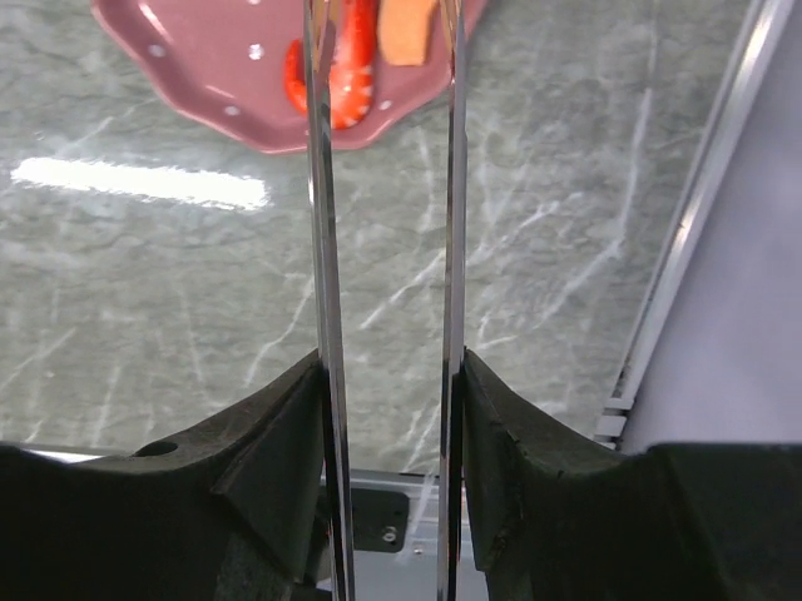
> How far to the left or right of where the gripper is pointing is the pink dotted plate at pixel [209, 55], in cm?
10.2 to the left
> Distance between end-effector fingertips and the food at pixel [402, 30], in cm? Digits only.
17.9
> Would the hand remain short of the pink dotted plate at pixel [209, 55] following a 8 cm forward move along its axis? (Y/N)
Y
